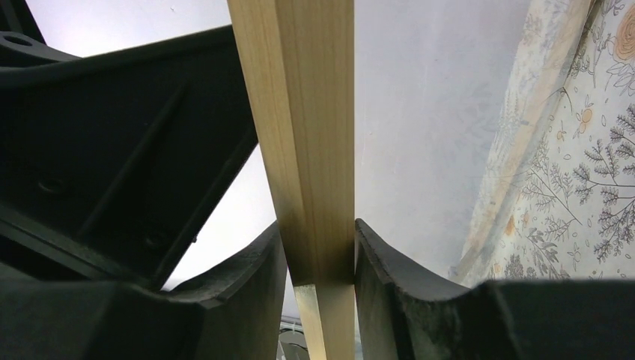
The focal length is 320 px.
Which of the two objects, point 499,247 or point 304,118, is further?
point 499,247

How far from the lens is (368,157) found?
64.2 centimetres

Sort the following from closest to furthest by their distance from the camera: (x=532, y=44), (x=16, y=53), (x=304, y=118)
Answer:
(x=304, y=118) < (x=16, y=53) < (x=532, y=44)

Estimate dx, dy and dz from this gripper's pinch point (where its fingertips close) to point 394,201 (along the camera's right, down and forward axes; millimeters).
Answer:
(154, 18, 526)

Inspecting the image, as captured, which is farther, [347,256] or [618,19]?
[618,19]

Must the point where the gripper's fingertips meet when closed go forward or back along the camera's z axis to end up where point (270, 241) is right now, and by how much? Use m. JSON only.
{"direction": "back", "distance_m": 0.040}

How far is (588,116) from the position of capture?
258 millimetres

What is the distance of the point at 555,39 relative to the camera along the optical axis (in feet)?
1.06

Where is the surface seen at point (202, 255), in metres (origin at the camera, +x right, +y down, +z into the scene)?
(-0.337, 0.204, 0.921)

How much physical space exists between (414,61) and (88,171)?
534 millimetres

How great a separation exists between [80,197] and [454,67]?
55.2 cm

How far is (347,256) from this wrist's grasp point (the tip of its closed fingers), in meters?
0.03

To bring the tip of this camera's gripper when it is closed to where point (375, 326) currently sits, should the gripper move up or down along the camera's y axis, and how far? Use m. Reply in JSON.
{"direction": "down", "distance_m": 0.018}

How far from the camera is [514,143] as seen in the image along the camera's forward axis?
0.42 m

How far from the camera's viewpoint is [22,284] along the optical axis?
1.33 inches

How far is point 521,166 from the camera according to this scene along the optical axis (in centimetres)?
38.3

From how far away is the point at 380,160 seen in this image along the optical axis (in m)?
0.64

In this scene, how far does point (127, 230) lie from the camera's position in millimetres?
89

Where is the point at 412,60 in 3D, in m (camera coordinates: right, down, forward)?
(0.153, -0.204, 0.534)

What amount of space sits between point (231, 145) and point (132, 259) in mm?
40

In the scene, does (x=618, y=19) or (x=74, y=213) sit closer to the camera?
(x=74, y=213)

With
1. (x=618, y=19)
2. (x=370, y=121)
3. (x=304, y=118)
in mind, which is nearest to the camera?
(x=304, y=118)

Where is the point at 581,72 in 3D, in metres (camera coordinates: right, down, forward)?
(0.225, -0.096, 0.276)

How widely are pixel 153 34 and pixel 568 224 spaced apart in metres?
0.73

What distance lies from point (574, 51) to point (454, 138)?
0.943ft

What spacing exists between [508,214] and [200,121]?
16.55 inches

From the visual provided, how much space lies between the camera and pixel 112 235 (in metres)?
0.09
